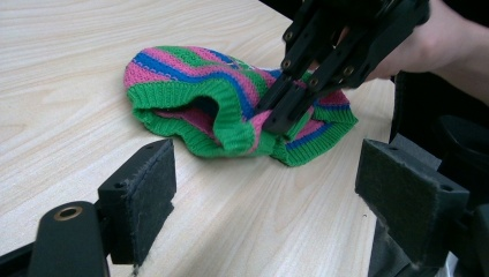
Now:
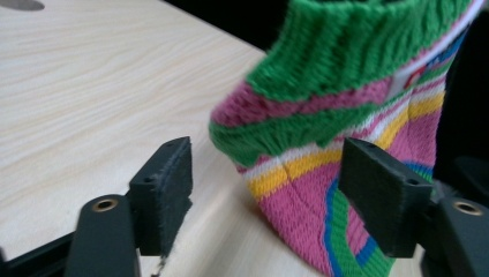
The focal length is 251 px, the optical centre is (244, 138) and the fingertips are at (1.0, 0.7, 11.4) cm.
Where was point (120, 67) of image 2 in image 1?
[139, 5]
